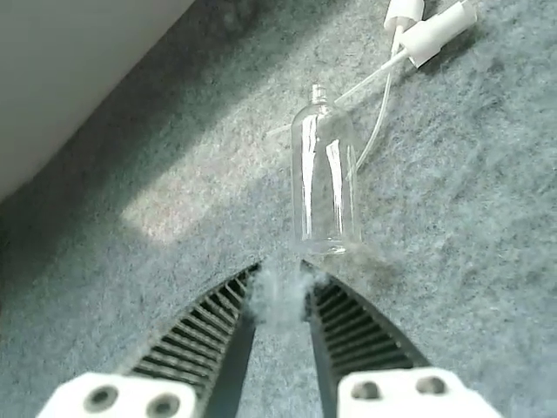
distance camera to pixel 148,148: 405 mm.
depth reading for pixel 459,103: 232 mm.
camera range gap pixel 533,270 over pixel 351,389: 116 mm.
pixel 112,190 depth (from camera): 423 mm.
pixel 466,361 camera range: 197 mm.
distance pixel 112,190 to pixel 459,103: 345 mm.
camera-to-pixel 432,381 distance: 75 mm.
